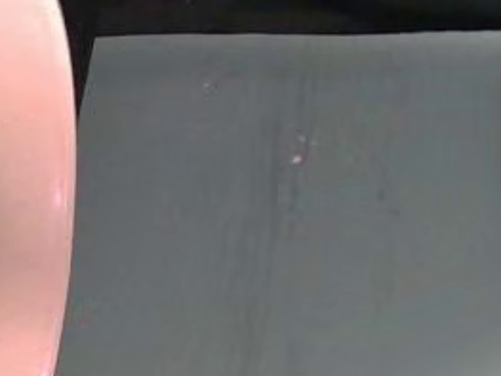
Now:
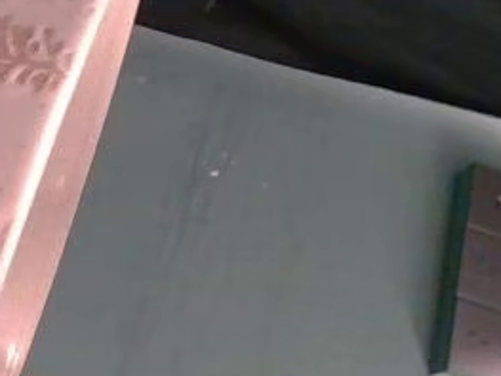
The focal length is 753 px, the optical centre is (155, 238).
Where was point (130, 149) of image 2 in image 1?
[207, 154]
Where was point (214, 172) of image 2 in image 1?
[296, 158]
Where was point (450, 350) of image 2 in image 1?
out of view
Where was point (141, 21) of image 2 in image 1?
[188, 28]
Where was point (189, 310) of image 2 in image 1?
[298, 299]
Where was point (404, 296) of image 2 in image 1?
out of view
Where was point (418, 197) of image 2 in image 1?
out of view
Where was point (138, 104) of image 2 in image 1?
[205, 108]
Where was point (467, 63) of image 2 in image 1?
out of view
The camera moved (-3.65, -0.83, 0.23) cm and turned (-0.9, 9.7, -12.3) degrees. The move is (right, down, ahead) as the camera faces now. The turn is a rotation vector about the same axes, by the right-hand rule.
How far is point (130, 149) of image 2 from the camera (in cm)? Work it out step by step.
Match in image 1: (207, 154)
Lens distortion: small
Corrected for the turn = (207, 154) rotated by (0.9, -9.7, 12.3) degrees = (98, 141)
Parallax in x = 98 - 130 = -32 px
Pixels from centre = 98 - 155 = -57 px
Depth = (focal length * move right - pixels from centre * move ahead) / parallax = (753 * (-3.65) - (-57) * 0.23) / (-32) = (-2748.45 - (-13.11)) / (-32) = -2735.34 / (-32) = 85.5 cm
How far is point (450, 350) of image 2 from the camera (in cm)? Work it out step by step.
Match in image 1: out of view, so can't triangulate
Depth by eye ≈ 81.7 cm
